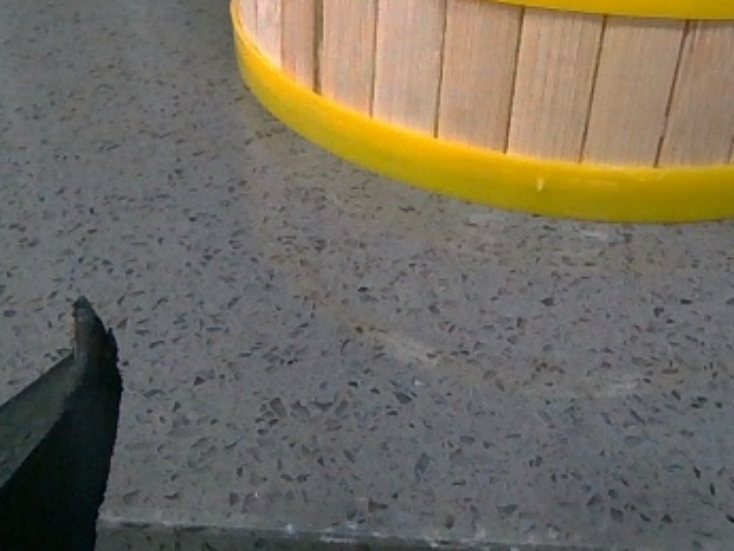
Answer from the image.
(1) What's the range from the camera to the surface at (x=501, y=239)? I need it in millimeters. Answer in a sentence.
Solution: In this image, the depth of the surface at (x=501, y=239) is roughly 204 mm.
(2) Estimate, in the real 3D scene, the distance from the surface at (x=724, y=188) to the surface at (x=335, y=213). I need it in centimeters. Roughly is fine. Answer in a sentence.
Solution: The Euclidean distance from the surface at (x=724, y=188) to the surface at (x=335, y=213) measures 10 cm.
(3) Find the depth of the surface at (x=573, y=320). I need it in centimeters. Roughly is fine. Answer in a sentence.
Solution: Looking through the camera, the surface at (x=573, y=320) is about 18 cm away.
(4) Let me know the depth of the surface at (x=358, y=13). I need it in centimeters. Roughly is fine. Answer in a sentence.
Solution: From where the picture was taken, the surface at (x=358, y=13) is about 20 cm away.
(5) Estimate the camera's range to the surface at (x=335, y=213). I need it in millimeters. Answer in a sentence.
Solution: Seen from the camera, the surface at (x=335, y=213) lies at a depth of 210 mm.
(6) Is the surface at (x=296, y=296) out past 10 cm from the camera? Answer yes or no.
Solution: yes
